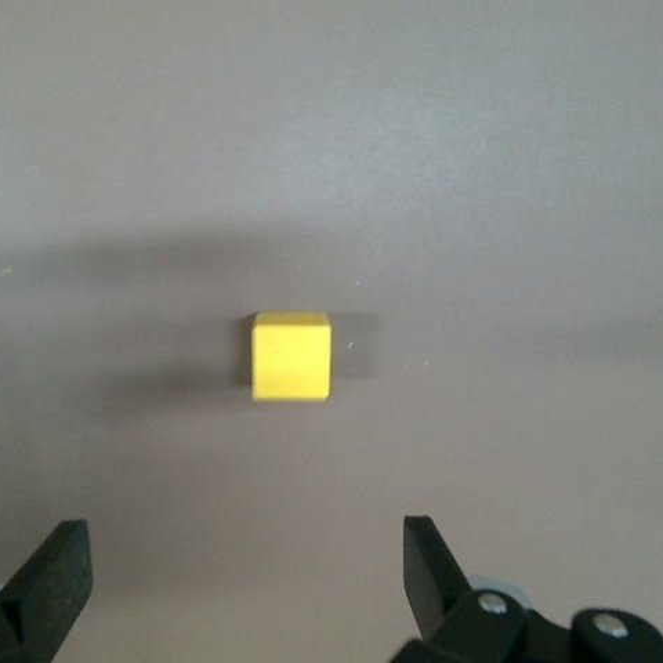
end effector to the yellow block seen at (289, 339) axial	184 mm
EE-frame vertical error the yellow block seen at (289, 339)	35 mm up
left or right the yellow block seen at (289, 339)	right
